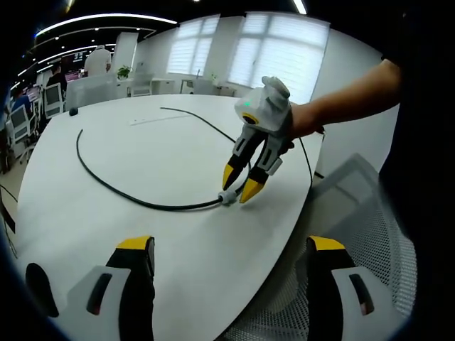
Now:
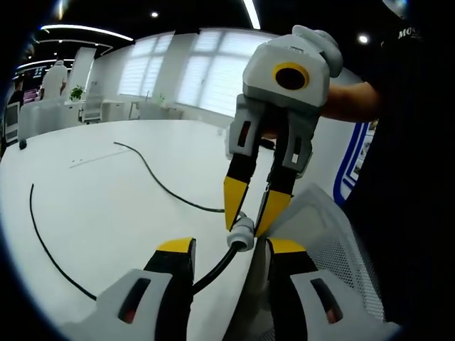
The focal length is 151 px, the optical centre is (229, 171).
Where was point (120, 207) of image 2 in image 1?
[185, 155]
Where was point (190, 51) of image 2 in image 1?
[238, 33]
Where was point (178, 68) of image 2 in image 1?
[228, 49]
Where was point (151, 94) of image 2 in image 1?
[201, 72]
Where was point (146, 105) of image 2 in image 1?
[197, 83]
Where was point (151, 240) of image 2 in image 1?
[214, 181]
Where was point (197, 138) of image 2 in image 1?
hidden
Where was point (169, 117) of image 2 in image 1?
[222, 94]
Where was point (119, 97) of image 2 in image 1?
[168, 76]
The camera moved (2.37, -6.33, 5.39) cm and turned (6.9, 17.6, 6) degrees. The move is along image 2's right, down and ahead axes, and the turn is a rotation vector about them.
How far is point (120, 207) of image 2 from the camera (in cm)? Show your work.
Same point in image 1: (185, 155)
Lens distortion: too large to triangulate
Depth by eye ≈ 26.5 cm
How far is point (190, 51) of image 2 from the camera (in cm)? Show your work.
Same point in image 1: (238, 33)
Lens distortion: too large to triangulate
Depth by eye ≈ 236.6 cm
